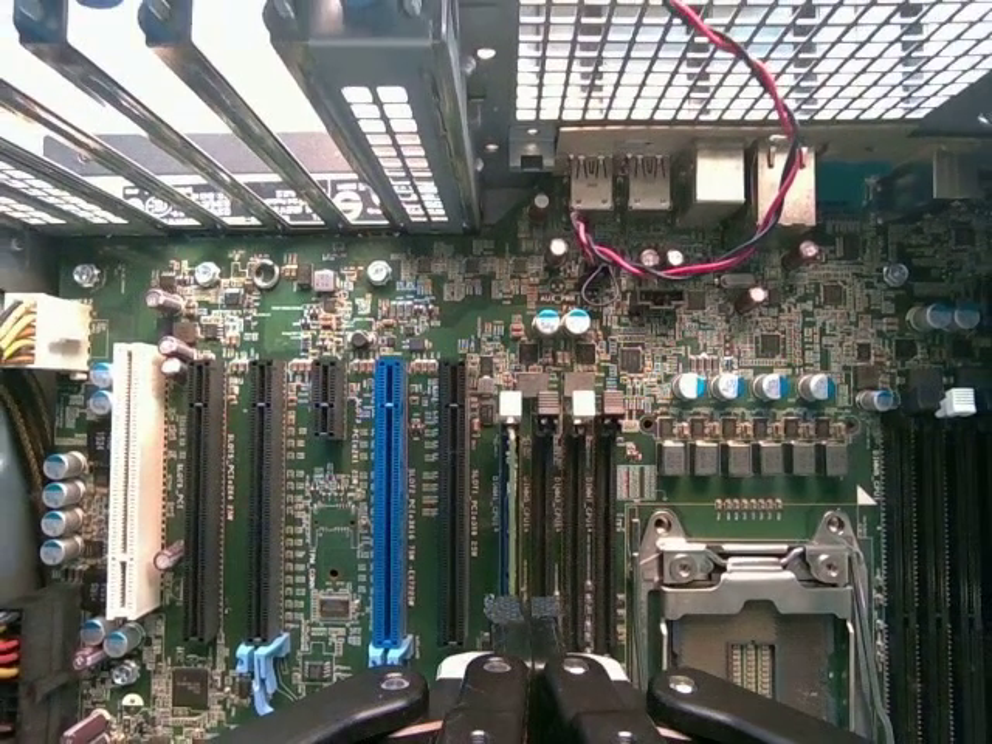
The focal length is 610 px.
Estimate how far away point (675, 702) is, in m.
0.085
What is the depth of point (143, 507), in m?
0.194
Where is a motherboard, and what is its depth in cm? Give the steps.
Location: (411, 437)
Edges: (89, 476), (886, 467)
Size in pixels = sqrt((886 - 89)^2 + (476 - 467)^2) = 797 px
Actual size ≈ 26.5 cm
Distance = focal length * actual size / size in pixels = 610 * 26.5 / 797 = 20.3 cm
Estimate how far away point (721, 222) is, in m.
0.195
